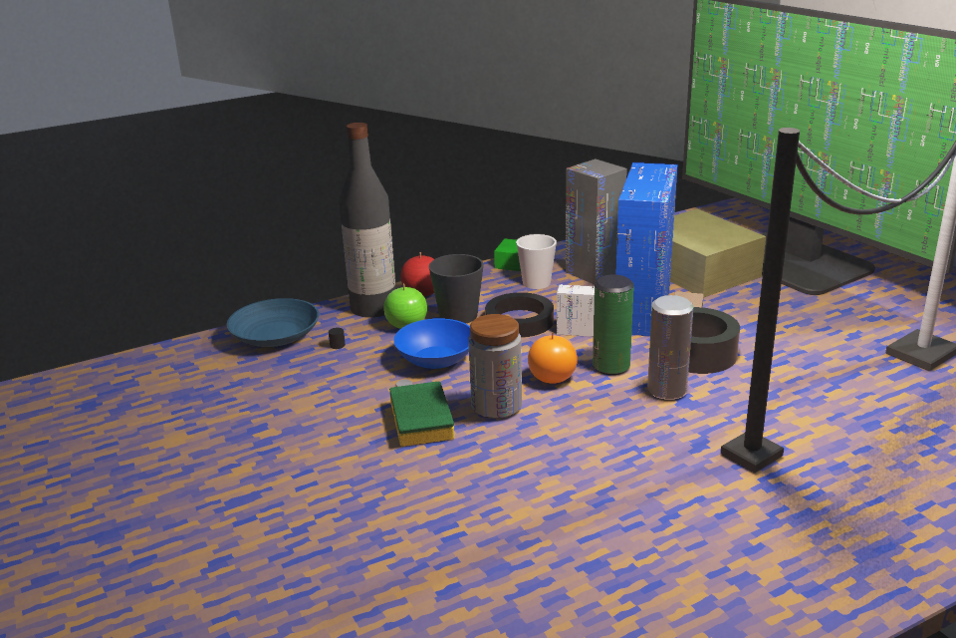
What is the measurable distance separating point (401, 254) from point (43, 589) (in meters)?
2.624

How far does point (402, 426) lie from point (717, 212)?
942mm

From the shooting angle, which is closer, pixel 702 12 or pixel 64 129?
pixel 702 12

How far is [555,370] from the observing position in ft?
4.278

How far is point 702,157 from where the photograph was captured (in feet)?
5.804

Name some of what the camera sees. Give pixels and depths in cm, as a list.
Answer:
- cup [457, 289]: 146.6 cm
- monitor [842, 115]: 149.5 cm

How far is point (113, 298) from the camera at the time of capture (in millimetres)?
3322

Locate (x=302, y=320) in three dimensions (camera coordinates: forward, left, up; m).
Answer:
(1.515, 0.276, -0.002)

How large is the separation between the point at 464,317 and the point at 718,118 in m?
0.608

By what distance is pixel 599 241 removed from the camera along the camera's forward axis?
1584mm

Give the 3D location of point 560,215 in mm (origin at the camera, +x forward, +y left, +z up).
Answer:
(3867, -329, 413)

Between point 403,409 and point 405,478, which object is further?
point 403,409

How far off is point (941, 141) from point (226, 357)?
1.080 metres

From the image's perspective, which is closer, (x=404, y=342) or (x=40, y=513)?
(x=40, y=513)

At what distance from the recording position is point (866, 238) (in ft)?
4.998

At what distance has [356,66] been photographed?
537.2 cm

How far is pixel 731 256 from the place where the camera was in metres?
1.556

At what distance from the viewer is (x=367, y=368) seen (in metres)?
1.393
